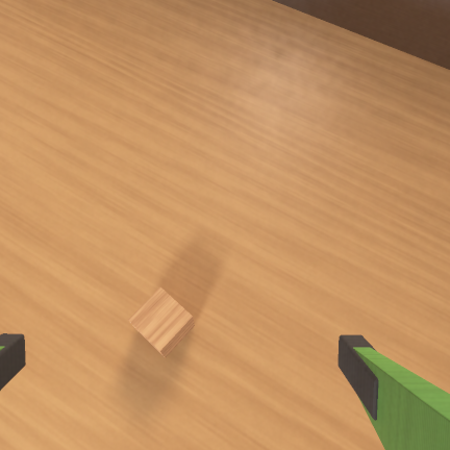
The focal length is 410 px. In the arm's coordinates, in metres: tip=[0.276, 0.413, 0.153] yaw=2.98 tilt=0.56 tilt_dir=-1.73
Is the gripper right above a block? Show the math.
Block: pixel (163, 322)
Spot straight below the gripper: (197, 383)
Gap right in the image ≈ -0.019 m
Gap up in the image ≈ 0.029 m
Image right, in the arm's axes = (cos(yaw), sin(yaw)) = (cos(2.98), sin(2.98)) = (-0.987, 0.161)
Image up, in the arm's axes = (-sin(yaw), cos(yaw)) = (-0.161, -0.987)
Move = gap right · image right + gap up · image up = -0.019 · (-0.987, 0.161) + 0.029 · (-0.161, -0.987) = (0.014, -0.032) m
Goal = tip + move = (0.276, 0.413) + (0.014, -0.032) = (0.290, 0.381) m
Distance to move = √(0.014² + (-0.032)²) = 0.035 m
Lined up (within 0.02 m)? 0.035 ≥ 0.02, so no
